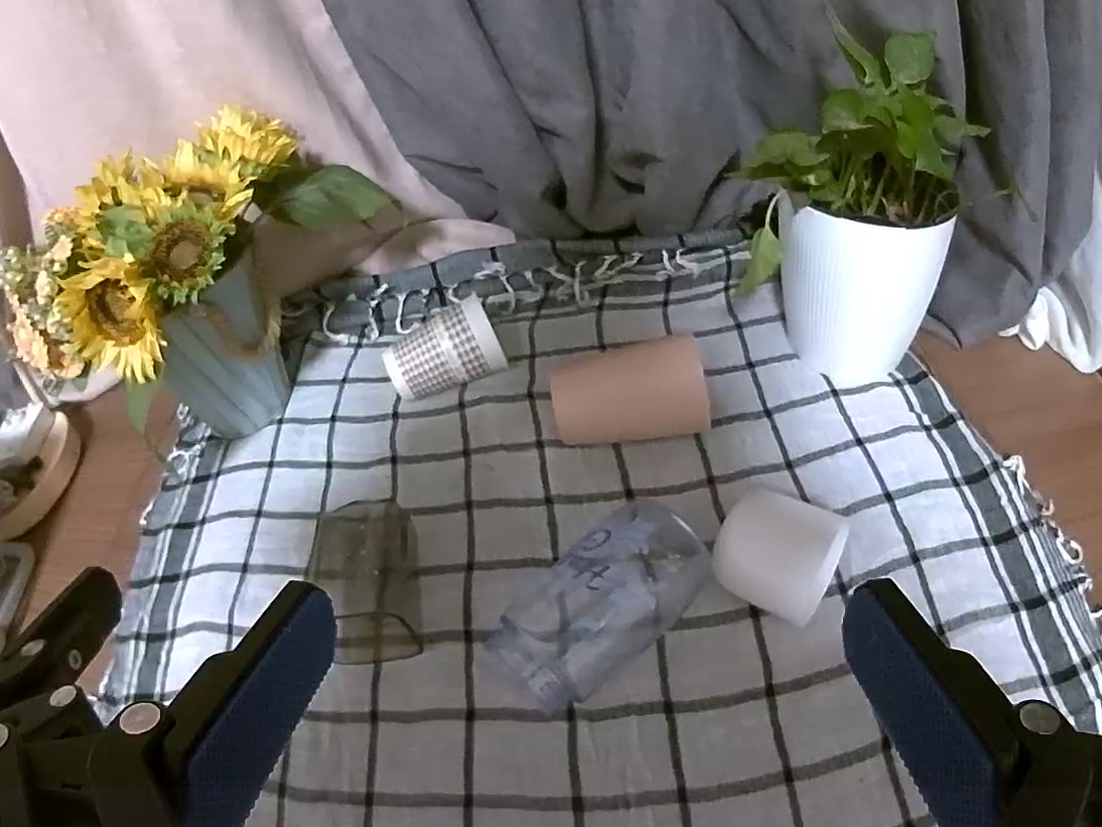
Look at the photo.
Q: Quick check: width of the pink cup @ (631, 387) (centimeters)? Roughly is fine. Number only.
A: 7
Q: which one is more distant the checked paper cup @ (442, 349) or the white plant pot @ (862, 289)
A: checked paper cup
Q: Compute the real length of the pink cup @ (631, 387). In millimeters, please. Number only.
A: 108
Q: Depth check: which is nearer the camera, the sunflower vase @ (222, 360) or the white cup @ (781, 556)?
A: white cup
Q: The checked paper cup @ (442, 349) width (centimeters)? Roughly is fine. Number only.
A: 6
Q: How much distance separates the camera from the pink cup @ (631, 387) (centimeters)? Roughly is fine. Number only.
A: 43
